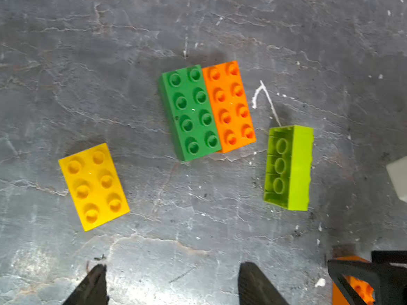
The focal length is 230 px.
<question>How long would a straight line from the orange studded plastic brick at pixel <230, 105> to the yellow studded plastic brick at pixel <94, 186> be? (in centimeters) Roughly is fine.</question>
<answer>12 cm.</answer>
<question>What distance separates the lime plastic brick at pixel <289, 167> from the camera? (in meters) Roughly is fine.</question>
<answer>0.20 m.</answer>
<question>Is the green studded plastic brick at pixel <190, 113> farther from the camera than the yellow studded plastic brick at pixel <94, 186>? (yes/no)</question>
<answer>Yes.</answer>
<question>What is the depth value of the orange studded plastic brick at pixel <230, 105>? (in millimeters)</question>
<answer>189 mm.</answer>
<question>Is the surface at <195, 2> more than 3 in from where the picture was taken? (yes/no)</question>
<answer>Yes.</answer>
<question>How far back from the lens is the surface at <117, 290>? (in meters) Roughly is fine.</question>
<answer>0.17 m.</answer>
